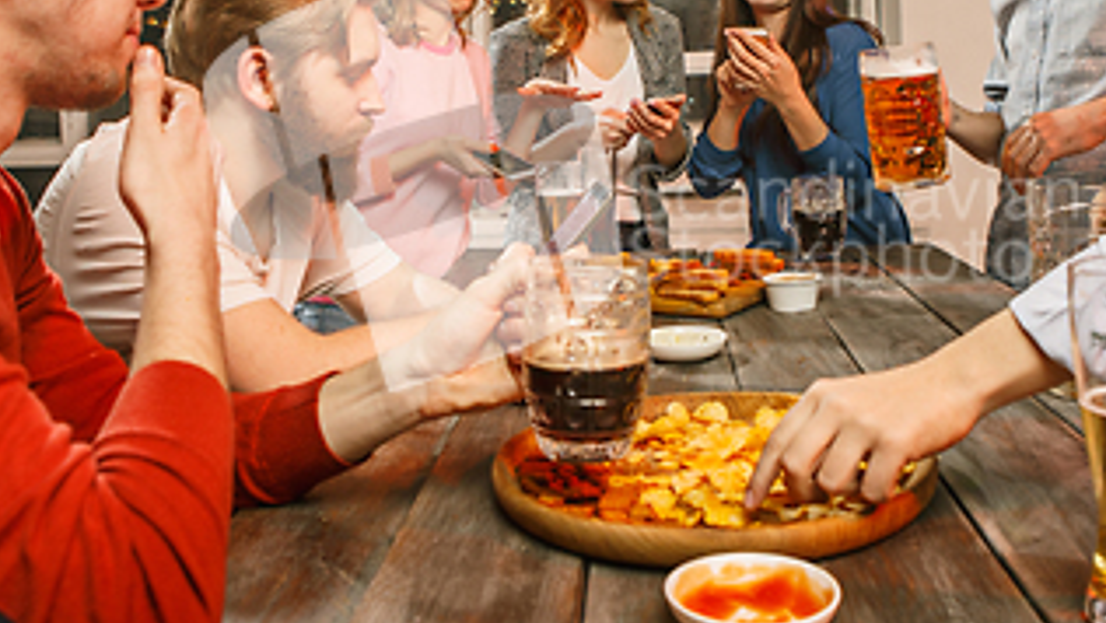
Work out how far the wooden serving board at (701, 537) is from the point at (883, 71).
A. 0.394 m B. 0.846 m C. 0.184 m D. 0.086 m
B

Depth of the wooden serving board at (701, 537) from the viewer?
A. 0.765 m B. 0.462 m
A

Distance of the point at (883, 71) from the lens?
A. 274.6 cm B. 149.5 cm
B

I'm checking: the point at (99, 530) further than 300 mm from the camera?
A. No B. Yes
B

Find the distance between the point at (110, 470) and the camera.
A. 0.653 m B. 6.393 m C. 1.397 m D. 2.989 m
A

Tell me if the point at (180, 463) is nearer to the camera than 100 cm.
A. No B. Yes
B

